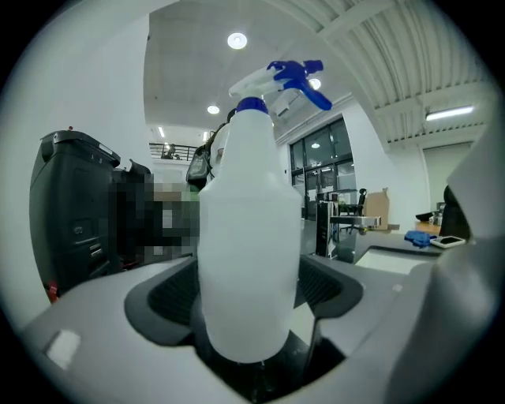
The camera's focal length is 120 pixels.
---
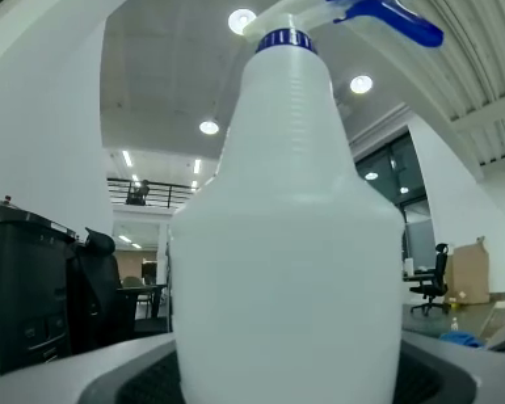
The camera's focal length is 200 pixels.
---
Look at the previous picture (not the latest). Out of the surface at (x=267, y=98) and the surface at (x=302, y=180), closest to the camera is the surface at (x=267, y=98).
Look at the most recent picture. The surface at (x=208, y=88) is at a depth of 4.9 m.
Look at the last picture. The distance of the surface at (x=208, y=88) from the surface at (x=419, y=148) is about 5.3 m.
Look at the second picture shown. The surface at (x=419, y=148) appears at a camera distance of 3.6 m.
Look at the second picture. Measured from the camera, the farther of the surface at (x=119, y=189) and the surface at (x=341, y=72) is the surface at (x=119, y=189).
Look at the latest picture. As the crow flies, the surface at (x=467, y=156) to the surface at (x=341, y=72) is 3.3 m.
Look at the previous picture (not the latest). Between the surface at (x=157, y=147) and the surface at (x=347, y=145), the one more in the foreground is the surface at (x=347, y=145).
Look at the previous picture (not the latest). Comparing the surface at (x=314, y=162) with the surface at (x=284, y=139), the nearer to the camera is the surface at (x=314, y=162).
